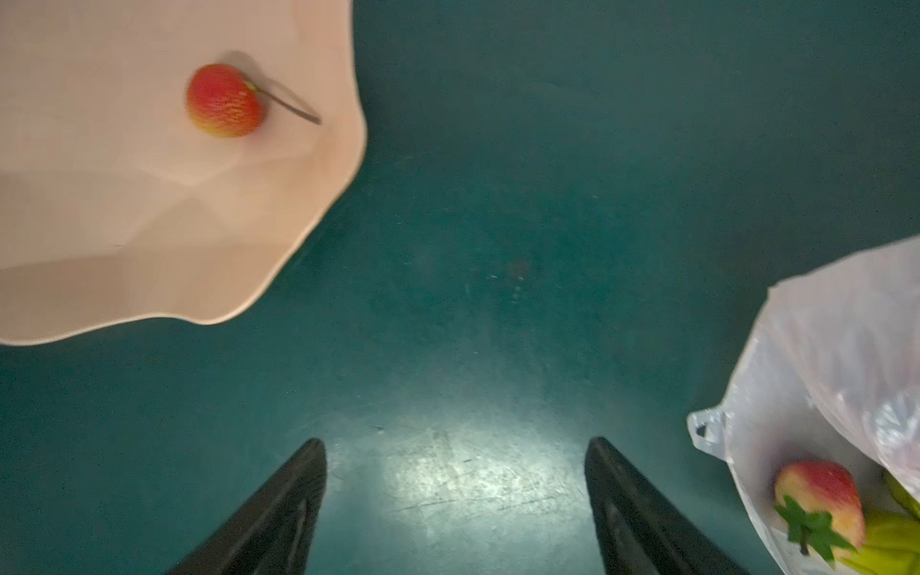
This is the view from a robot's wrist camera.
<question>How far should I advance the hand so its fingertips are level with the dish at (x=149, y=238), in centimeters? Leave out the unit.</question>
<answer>12.1</answer>
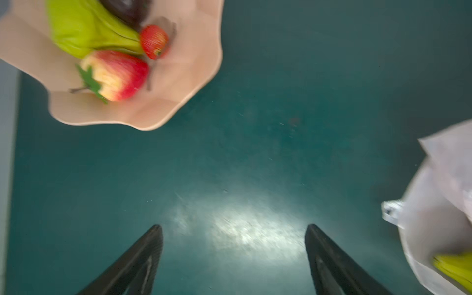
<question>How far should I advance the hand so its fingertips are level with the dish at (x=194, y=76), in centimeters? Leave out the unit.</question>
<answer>16.9</answer>
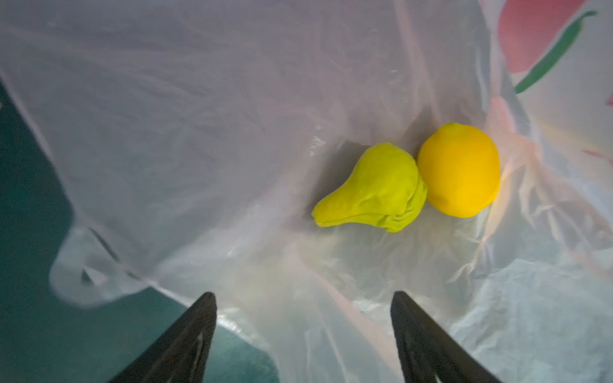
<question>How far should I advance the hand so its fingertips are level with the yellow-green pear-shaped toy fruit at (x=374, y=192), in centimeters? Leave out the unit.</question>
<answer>7.9</answer>
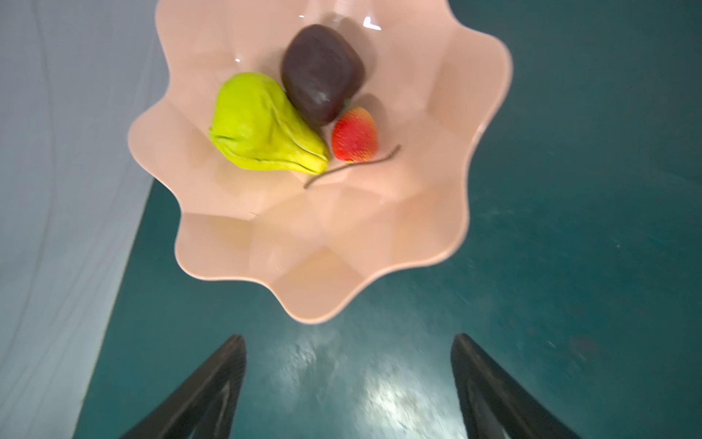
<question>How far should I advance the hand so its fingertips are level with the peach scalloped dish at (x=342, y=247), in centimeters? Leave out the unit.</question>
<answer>9.8</answer>
